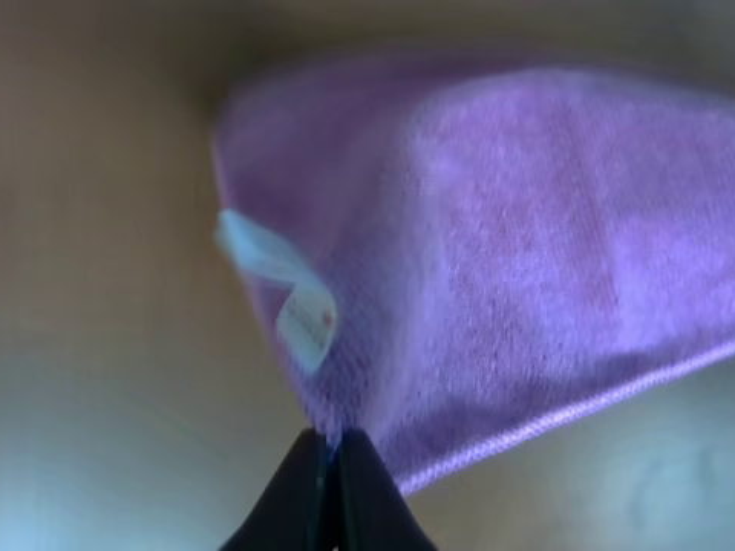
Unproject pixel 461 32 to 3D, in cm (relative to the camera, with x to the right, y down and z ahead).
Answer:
(6.9, -18.1, 37.6)

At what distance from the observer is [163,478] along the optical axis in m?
0.269

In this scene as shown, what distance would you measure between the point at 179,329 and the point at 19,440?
0.316 ft

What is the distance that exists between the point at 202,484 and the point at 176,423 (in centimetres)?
3.9

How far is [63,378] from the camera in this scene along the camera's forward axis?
0.820ft

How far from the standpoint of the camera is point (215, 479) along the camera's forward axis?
0.925ft

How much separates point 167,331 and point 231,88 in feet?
0.495

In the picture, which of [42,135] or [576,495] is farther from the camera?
[576,495]

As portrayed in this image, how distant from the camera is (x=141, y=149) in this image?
10.73 inches

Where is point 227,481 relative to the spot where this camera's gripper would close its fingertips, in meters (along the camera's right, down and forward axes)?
(-0.074, 0.087, 0.190)

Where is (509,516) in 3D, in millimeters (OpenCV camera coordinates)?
(104, 178, 373)

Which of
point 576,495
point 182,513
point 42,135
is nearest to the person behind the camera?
point 42,135

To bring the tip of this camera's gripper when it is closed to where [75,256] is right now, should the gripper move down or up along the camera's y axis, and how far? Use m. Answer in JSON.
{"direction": "up", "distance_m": 0.044}

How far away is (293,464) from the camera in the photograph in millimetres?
76

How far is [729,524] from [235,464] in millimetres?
473

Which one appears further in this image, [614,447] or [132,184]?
[614,447]

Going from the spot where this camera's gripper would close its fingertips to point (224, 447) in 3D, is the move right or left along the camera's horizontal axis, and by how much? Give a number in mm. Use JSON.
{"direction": "left", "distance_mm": 76}

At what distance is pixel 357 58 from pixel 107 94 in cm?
15.9

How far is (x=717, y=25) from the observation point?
0.516m

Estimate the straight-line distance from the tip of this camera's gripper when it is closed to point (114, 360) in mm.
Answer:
212

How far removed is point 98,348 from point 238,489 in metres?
0.115

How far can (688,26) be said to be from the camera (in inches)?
19.53

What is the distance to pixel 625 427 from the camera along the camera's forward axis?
0.431 metres

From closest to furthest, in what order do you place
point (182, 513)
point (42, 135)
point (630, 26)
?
point (42, 135), point (182, 513), point (630, 26)

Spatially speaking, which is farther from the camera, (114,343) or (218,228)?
(218,228)

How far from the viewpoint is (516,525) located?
0.376 meters

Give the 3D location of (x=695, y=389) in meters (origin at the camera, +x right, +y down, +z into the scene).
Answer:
(0.298, 0.104, 0.472)
